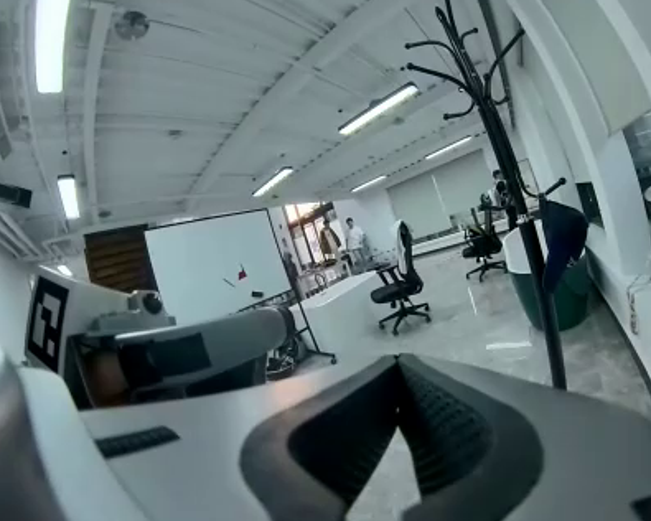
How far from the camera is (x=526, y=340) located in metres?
1.380

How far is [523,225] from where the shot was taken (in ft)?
1.871

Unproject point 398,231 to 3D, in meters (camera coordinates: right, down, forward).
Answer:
(0.825, -0.331, 2.766)

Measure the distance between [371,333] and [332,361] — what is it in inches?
24.63

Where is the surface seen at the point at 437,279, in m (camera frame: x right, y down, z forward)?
(1.786, 0.335, 3.743)

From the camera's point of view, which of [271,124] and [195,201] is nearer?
[271,124]

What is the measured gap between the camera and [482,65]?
2.304 meters

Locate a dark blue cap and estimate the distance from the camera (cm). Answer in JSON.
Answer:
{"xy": [562, 233], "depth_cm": 45.4}

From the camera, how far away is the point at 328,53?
181.6 centimetres

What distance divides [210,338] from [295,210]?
468.0cm

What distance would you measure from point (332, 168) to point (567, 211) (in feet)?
14.598

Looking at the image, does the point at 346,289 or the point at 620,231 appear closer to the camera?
the point at 620,231

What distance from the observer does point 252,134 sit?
113.40 inches

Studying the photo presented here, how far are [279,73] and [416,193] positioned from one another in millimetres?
2999

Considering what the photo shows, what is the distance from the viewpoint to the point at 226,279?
7.848ft

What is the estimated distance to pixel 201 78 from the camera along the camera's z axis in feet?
6.575

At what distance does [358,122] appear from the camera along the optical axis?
2961mm
